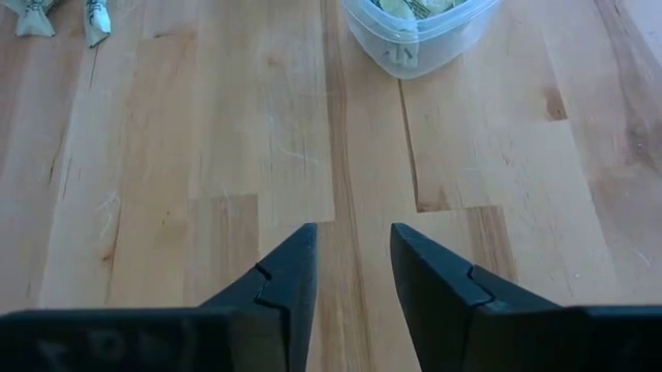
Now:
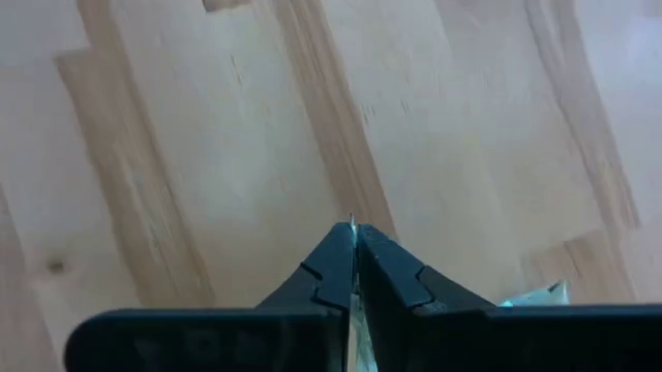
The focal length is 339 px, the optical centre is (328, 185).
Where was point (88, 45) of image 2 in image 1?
[334, 220]
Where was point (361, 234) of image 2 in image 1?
on the gripper
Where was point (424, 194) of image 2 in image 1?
out of view
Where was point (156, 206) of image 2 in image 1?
[355, 346]
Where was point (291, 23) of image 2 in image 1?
[478, 230]
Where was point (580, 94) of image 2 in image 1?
out of view
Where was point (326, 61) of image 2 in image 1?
[503, 264]
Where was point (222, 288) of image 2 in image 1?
out of view
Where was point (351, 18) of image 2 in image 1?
[527, 234]
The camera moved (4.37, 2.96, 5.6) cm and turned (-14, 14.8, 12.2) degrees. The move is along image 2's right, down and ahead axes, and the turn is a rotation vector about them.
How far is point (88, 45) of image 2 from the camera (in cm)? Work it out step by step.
Match in image 1: (334, 220)
Lens distortion: small
Without the rotation = (334, 220) rotated by (14, -14.8, -12.2) degrees = (243, 144)
Parallax in x = 243 - 88 = 155 px
Pixels from centre = 243 - 328 = -85 px
Depth = (focal length × move right - pixels from centre × move ahead) / parallax = (339 × 4.37 - (-85) × 5.6) / 155 = (1481.43 - (-476)) / 155 = 1957.43 / 155 = 12.6 cm
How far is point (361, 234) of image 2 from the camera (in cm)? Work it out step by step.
Match in image 1: it moves with the camera, so can't triangulate
Estimated depth ≈ 9.7 cm
